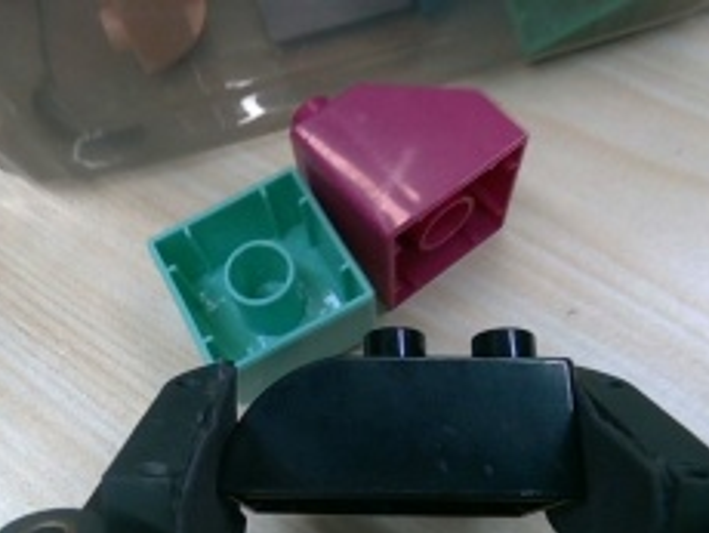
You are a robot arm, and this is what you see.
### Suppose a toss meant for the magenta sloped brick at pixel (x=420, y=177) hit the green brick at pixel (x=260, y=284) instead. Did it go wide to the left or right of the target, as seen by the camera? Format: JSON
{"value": "left"}

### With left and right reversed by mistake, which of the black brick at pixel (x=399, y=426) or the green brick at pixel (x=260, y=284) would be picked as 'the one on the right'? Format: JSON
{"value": "the green brick"}

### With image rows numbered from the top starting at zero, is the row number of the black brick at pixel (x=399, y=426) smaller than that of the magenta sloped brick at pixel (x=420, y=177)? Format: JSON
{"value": "no"}

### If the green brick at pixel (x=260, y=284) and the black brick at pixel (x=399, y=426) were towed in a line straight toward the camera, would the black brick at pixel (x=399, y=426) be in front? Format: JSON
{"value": "yes"}

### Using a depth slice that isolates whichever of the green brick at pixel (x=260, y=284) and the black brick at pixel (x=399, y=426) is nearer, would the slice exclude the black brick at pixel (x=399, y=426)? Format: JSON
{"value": "no"}

